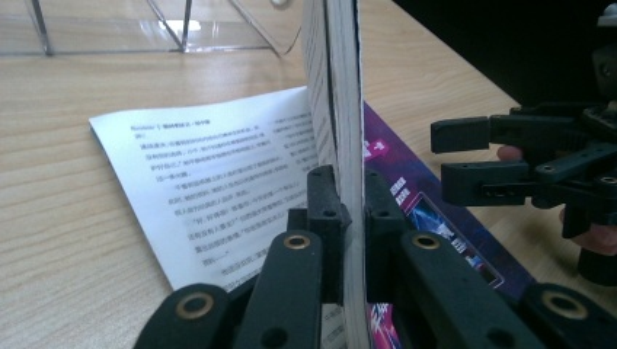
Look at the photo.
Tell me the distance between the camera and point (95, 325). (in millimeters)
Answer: 114
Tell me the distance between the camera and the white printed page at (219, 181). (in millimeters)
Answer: 165
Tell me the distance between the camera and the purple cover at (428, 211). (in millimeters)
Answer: 204
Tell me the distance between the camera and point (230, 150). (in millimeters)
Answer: 181
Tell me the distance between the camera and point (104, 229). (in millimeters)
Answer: 136
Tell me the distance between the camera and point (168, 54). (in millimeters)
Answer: 225
